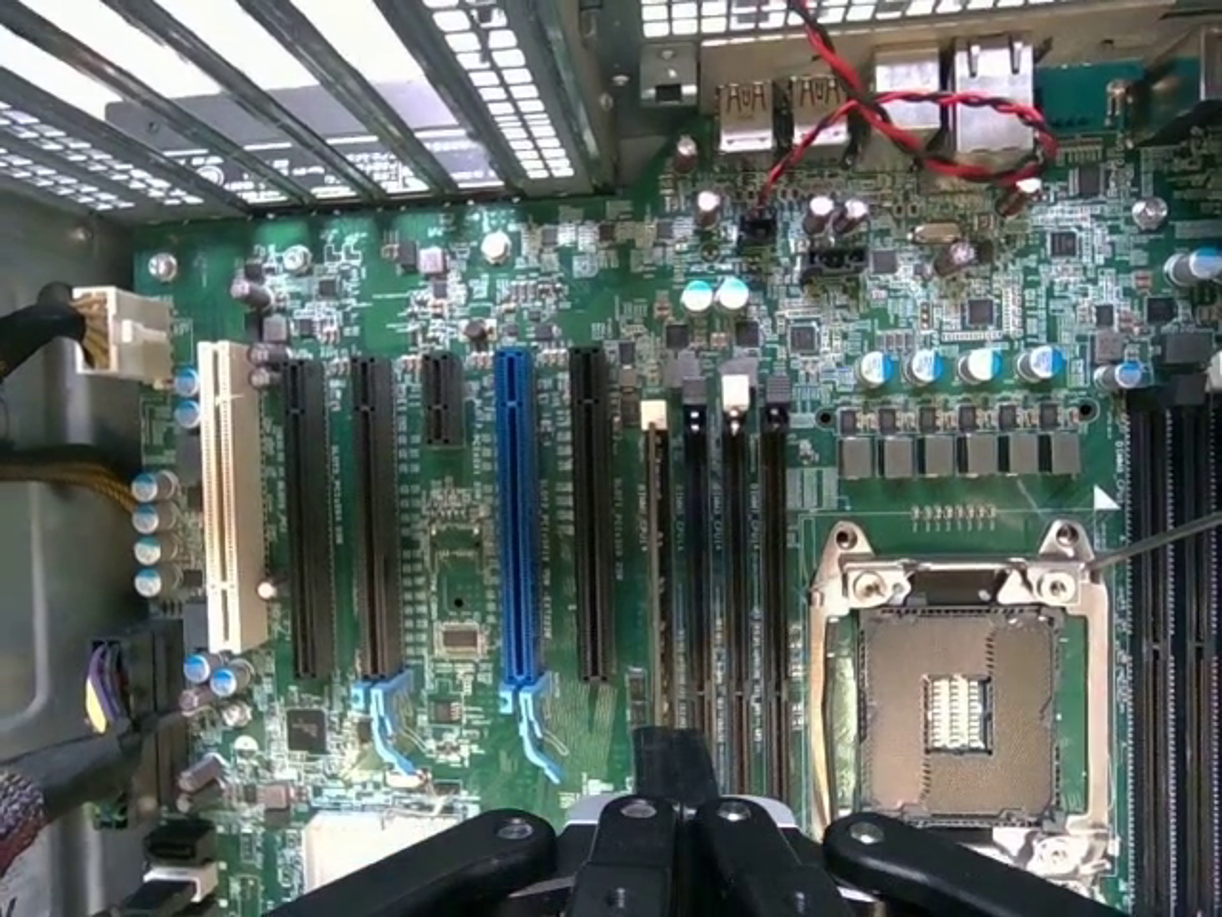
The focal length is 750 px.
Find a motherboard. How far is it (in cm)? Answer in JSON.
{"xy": [461, 383], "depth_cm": 21.0}
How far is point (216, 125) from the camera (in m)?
0.161
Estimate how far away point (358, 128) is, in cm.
16.6
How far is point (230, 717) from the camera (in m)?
0.219
